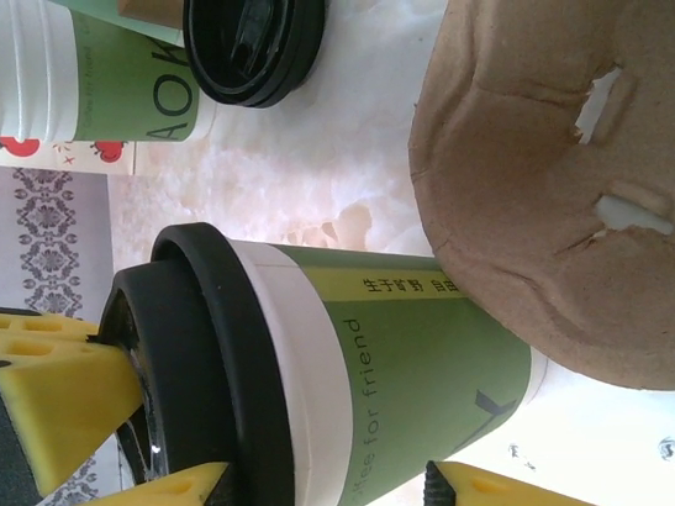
In this image, would the black plastic lid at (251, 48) be right or left of the brown pulp cup carrier?
Answer: Left
Can you tell whether the brown pulp cup carrier is farther from the camera or closer to it than the black plastic lid?
Answer: Closer
